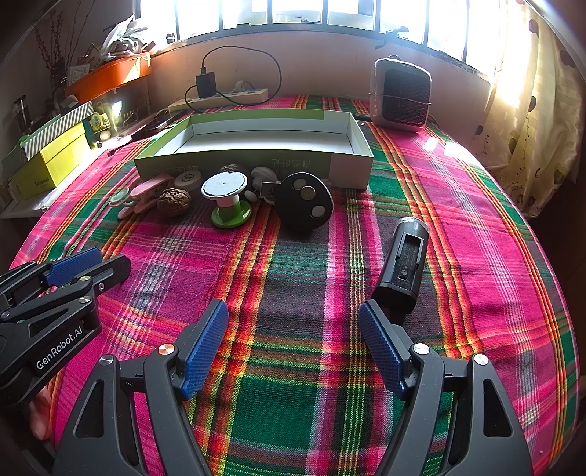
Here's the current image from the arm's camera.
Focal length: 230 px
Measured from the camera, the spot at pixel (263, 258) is 146 mm away.
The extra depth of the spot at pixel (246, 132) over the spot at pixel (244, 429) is 223 mm.
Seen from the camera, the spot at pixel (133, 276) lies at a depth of 132 mm.
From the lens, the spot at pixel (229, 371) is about 95 mm away.
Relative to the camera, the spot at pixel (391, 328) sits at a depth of 81 mm.
